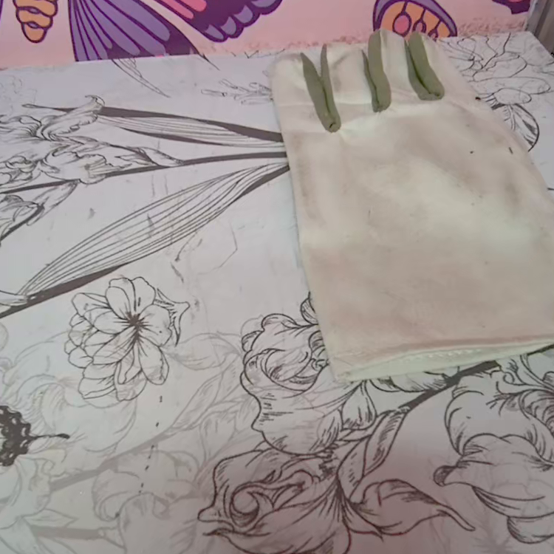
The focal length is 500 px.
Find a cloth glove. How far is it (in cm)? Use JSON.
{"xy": [448, 268], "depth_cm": 23.7}
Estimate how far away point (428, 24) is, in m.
0.412
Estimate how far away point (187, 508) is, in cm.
17.9
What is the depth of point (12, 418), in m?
0.203
